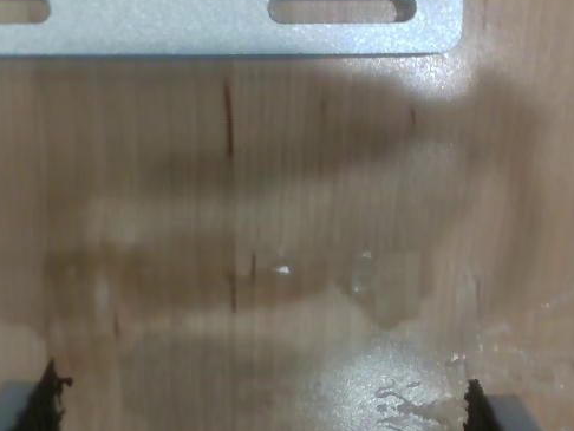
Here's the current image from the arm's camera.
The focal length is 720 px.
Operator: What's the depth to the spot at pixel x=301, y=391 (centimeters)? Say it as you would aloud.
Robot: Seventeen centimetres
Operator: Could you estimate how far the spot at pixel x=289, y=410 is from the camera (centimeters)? Say it as you would aloud.
Robot: Seventeen centimetres
Operator: What depth does the camera see the spot at pixel x=139, y=7 at (centimeters)? Say it as you would aloud.
Robot: Fifteen centimetres
Operator: What is the distance between the spot at pixel x=385, y=45 and the spot at pixel x=289, y=410, measured point to point (centimeters)? Say it as you would aloud.
Robot: Nine centimetres
Operator: In this image, is the spot at pixel x=421, y=87 over 40 centimetres away from the camera? Return a boolean.
Robot: False
